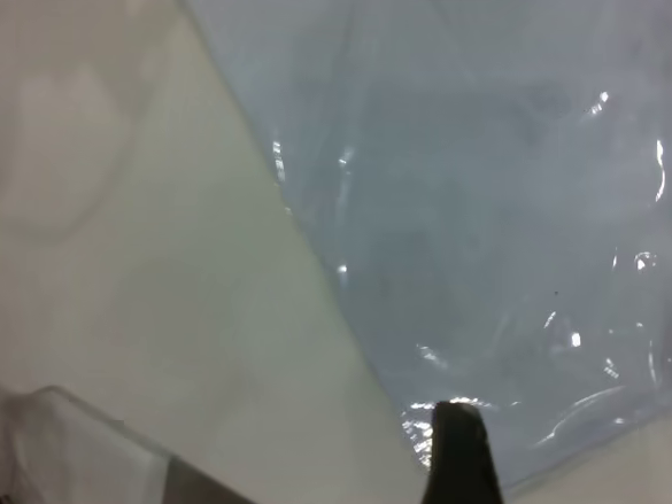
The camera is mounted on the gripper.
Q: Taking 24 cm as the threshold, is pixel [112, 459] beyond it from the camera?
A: yes
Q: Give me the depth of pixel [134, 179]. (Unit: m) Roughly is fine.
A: 0.41 m
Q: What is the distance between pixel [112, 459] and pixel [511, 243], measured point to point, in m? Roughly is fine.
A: 0.30 m
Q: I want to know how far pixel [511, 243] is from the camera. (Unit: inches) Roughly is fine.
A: 11 in
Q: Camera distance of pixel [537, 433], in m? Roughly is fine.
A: 0.27 m
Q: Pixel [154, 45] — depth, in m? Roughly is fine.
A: 0.39 m
